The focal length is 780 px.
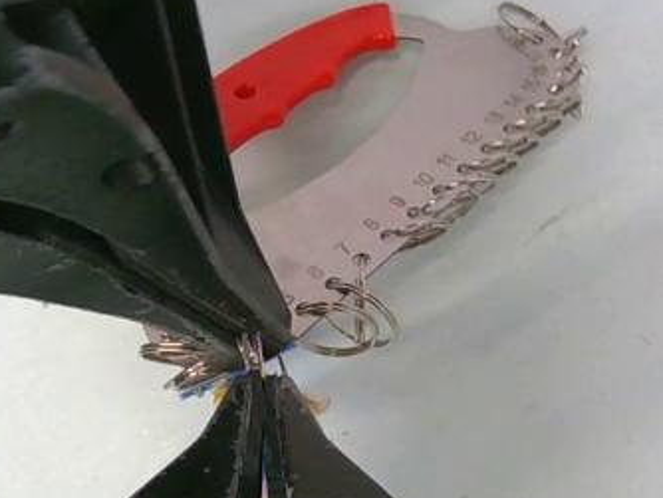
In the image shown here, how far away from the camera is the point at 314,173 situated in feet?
0.840

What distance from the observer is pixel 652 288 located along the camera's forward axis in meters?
0.247

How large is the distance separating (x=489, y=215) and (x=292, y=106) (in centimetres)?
7.2

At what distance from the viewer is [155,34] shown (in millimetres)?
127

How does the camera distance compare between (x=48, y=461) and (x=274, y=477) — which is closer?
(x=274, y=477)

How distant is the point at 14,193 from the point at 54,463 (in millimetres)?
181

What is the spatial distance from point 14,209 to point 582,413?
192 millimetres

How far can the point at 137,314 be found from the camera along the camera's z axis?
0.458 ft

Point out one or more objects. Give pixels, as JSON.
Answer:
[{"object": "keyring", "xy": [421, 159]}]

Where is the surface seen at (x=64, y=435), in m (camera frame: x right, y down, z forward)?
(-0.088, 0.062, 0.248)

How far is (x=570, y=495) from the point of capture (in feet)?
0.781

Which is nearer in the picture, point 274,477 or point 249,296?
point 274,477

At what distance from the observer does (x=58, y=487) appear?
245 mm

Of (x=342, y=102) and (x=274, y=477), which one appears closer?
(x=274, y=477)

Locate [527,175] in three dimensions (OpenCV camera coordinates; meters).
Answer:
(0.062, -0.023, 0.254)

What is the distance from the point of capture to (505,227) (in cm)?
25.2

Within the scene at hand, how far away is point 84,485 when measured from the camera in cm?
24.5
